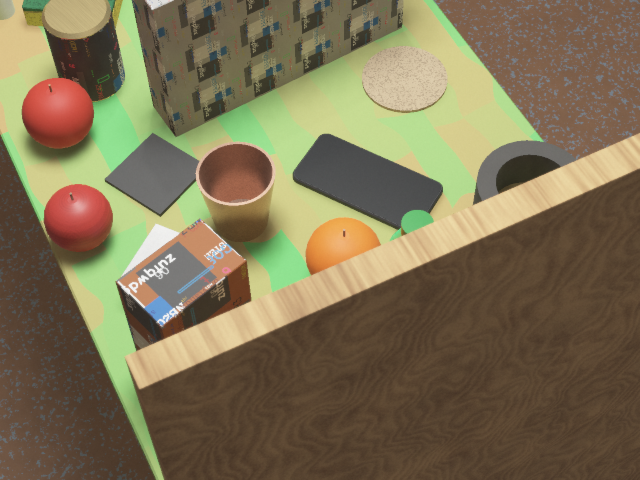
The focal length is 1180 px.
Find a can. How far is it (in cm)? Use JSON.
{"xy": [85, 45], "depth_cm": 125.3}
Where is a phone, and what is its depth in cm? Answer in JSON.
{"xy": [365, 181], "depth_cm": 125.4}
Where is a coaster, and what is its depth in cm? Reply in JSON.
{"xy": [404, 79], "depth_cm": 133.9}
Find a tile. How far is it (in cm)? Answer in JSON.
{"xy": [155, 174], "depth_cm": 126.7}
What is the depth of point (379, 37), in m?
1.377
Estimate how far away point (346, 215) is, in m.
1.240
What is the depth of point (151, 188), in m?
1.257
